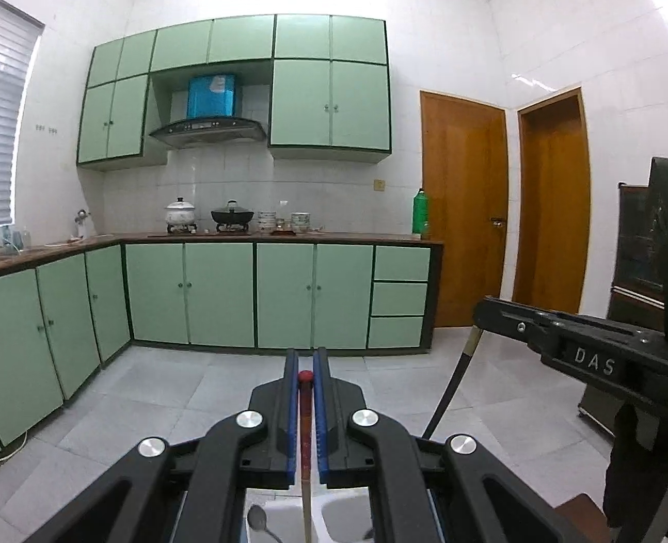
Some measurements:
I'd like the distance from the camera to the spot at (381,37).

1.747 metres, roughly.

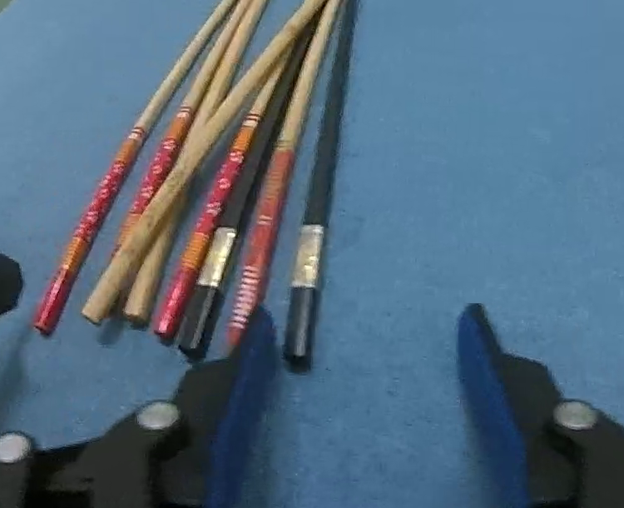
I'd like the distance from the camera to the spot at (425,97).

0.178 metres, roughly.

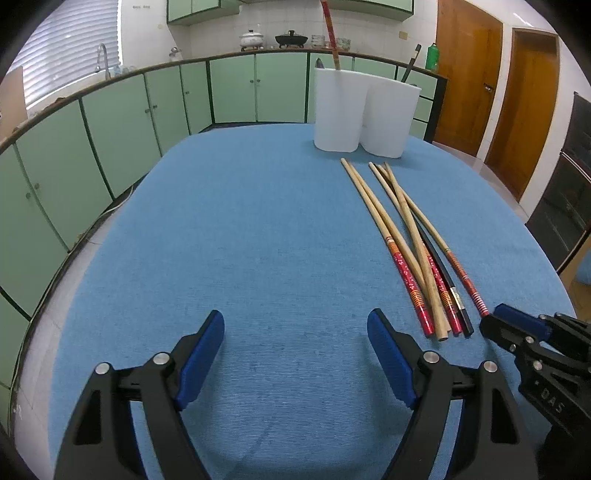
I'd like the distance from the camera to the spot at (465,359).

0.110 metres, roughly.

